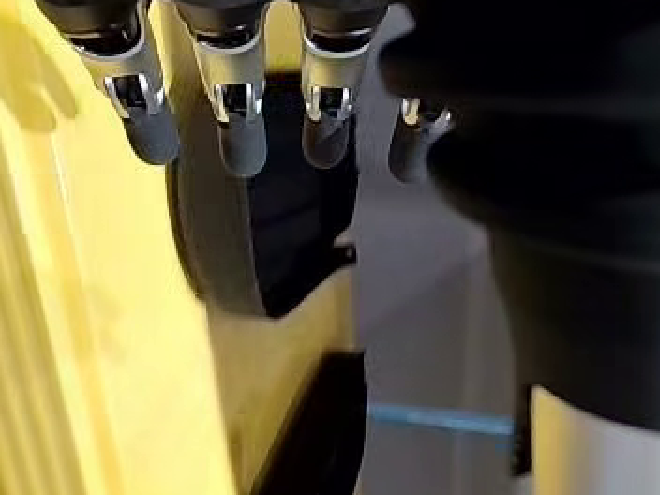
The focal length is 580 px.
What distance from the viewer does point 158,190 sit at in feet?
0.851

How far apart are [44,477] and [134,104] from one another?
5.91 inches

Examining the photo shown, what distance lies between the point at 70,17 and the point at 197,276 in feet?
0.643

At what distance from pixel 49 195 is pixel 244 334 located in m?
0.192

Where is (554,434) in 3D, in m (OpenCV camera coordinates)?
(0.025, 0.021, 0.067)

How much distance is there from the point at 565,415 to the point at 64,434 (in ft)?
0.618

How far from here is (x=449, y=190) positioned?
2.62 inches

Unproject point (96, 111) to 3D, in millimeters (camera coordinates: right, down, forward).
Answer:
(-86, -50, 213)

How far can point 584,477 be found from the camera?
0.065 metres

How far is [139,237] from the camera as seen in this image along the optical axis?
0.245 meters

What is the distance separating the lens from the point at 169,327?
27.2 cm

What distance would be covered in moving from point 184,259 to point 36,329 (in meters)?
0.102

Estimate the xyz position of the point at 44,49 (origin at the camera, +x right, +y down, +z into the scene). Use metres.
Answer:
(-0.091, -0.063, 0.185)

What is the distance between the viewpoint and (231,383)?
1.126 feet

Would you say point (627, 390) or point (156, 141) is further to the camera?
point (156, 141)

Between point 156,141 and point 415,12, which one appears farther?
point 156,141

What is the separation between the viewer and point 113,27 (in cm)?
11.6

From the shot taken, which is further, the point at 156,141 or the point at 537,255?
the point at 156,141

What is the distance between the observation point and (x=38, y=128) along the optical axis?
0.185 meters

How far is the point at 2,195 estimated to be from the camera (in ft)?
0.578

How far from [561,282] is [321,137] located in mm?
135
